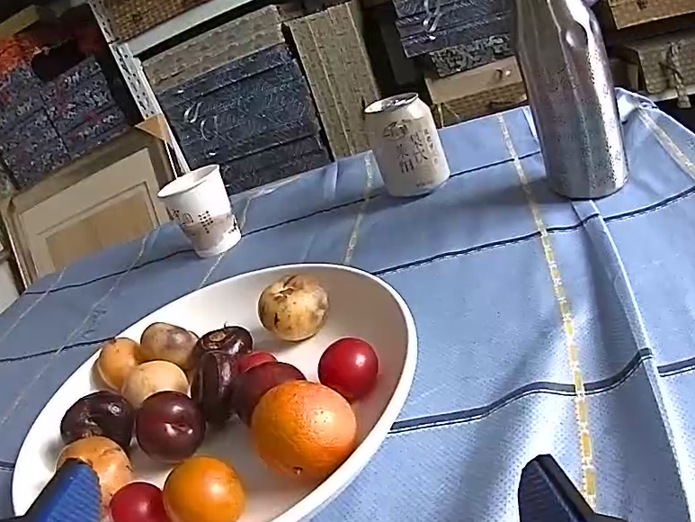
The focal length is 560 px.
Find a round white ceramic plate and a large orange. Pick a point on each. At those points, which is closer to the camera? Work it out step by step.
Round white ceramic plate: at (365, 308), depth ≈ 33.5 cm
Large orange: at (306, 429), depth ≈ 23.1 cm
Depths: 23.1 < 33.5
Closer to the camera: large orange
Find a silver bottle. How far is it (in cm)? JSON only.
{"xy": [560, 40], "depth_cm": 33.4}
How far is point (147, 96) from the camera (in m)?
1.39
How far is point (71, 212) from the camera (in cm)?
148.3
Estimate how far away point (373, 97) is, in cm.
133.6
